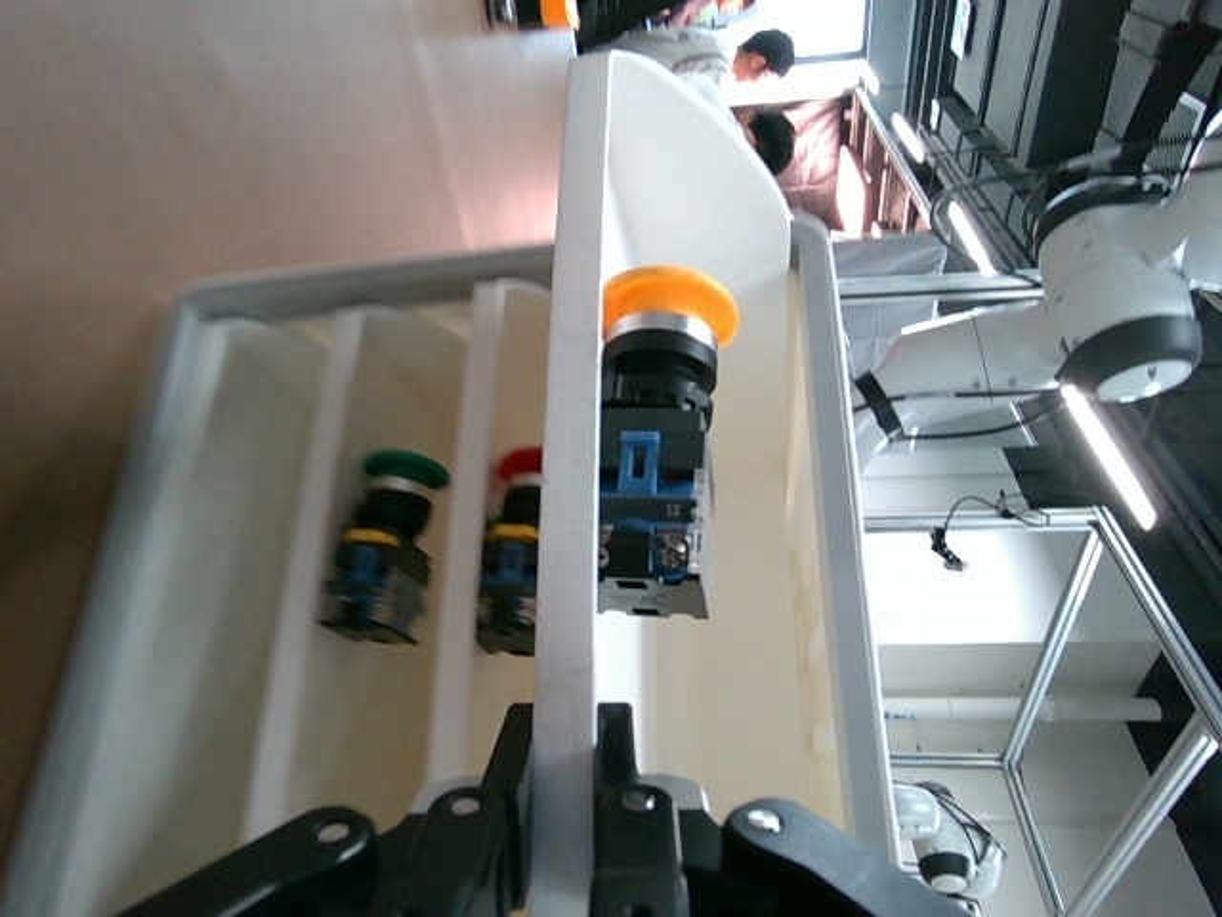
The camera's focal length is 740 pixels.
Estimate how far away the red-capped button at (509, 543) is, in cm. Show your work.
Actual span ≈ 8.0 cm
Edges: (504, 653), (514, 449)
Span in the image = sqrt((514 - 504)^2 + (653 - 449)^2) = 204 px
Distance from the camera = focal length * actual span / span in the image = 740 * 8.0 / 204 = 29.0 cm
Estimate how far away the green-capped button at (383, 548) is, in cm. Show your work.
Actual span ≈ 7.9 cm
Edges: (367, 641), (401, 451)
Span in the image = sqrt((401 - 367)^2 + (641 - 451)^2) = 193 px
Distance from the camera = focal length * actual span / span in the image = 740 * 7.9 / 193 = 30.3 cm
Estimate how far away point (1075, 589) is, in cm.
189.2
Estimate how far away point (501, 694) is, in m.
0.272
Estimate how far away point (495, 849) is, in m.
0.106
